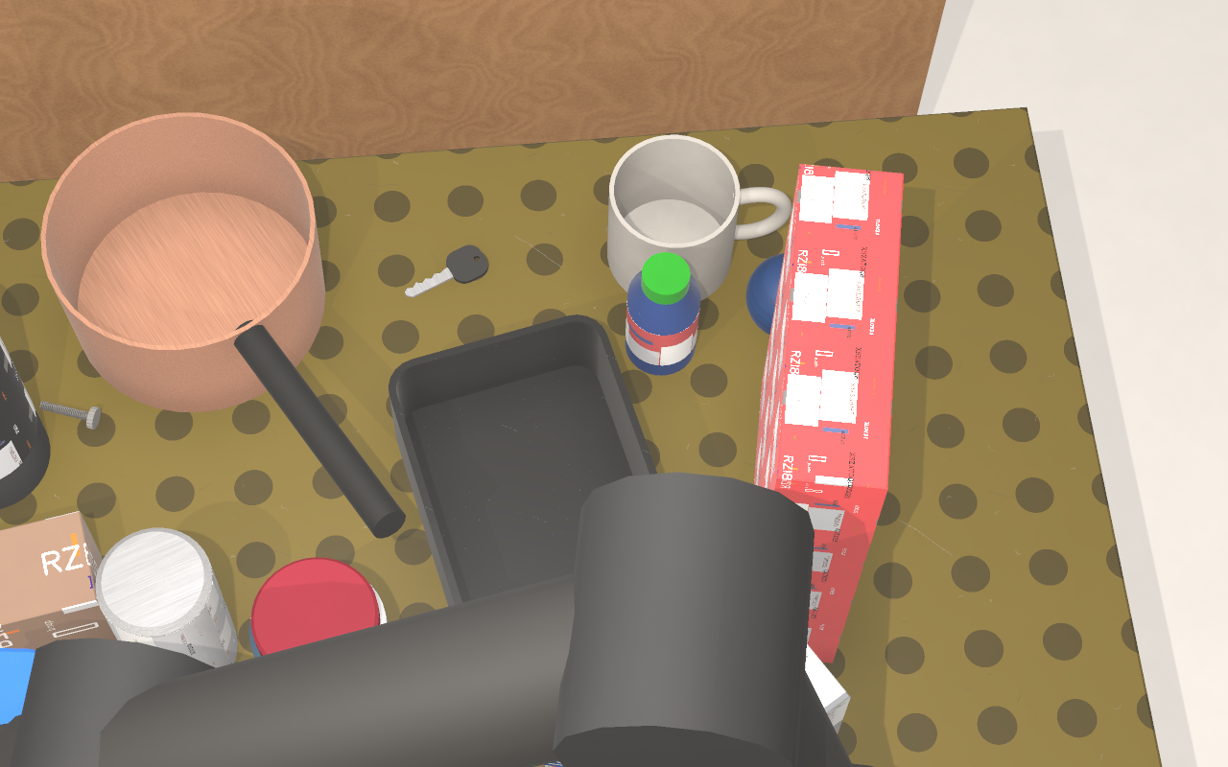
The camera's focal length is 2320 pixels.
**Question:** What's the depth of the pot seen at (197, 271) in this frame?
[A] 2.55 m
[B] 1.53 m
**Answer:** B

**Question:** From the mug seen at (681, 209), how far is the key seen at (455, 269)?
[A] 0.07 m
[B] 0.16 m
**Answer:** B

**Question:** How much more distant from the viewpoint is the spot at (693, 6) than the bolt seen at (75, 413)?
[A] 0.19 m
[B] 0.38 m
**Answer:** B

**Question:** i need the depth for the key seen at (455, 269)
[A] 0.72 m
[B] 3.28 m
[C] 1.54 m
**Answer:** C

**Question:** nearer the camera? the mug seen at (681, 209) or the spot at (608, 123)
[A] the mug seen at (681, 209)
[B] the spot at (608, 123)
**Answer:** A

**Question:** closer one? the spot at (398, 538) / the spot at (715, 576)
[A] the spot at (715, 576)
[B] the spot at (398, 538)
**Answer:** A

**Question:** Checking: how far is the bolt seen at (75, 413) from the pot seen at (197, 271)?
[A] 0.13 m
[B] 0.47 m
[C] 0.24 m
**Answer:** A

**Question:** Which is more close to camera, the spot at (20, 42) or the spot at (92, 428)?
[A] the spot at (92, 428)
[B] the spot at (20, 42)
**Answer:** A

